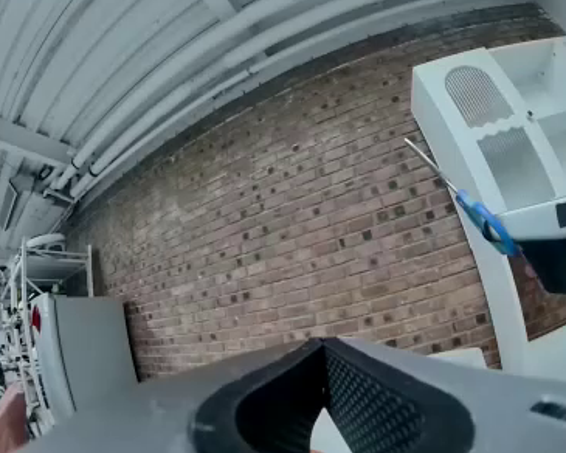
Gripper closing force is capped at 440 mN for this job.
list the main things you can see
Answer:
A brick wall, a white cabinet, blue-handled scissors, a metal ceiling with pipes, a shelving rack and black gripper parts.
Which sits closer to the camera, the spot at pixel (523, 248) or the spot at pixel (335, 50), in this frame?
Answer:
The spot at pixel (523, 248).
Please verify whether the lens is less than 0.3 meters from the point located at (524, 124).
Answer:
No.
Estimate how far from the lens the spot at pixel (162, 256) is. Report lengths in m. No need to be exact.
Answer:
1.51 meters.
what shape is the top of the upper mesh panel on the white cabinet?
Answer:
arched, rounded
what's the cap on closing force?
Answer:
440 mN
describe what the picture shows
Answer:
A tilted wide-angle view of a room with a brick wall and pipes along the ceiling, with scissors by a white cabinet on the right and black gripper parts at the bottom.
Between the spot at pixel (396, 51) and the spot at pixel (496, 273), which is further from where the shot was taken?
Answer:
The spot at pixel (396, 51).
